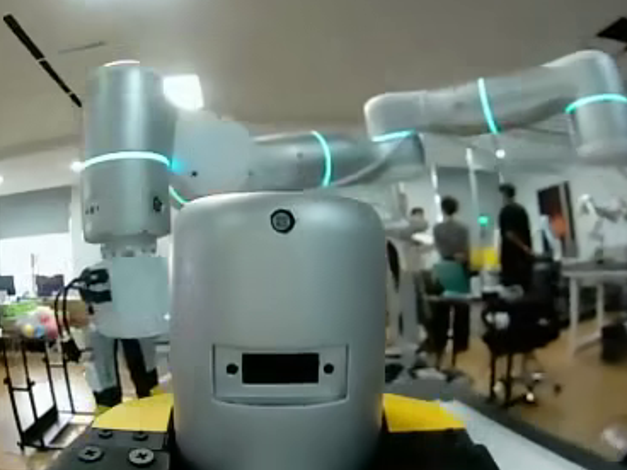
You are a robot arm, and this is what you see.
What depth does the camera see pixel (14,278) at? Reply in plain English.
The camera is 388 cm from pixel (14,278).
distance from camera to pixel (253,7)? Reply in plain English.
That's 199 cm.
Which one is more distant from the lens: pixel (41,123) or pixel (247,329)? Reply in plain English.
I'd go with pixel (41,123).
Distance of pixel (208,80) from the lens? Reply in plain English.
Its depth is about 283 cm.
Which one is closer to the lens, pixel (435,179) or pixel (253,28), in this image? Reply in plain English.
Pixel (253,28) is closer to the camera.
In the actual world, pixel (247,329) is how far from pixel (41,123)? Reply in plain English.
They're about 398 cm apart.
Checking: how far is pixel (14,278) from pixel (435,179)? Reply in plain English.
I'd say 620 cm.
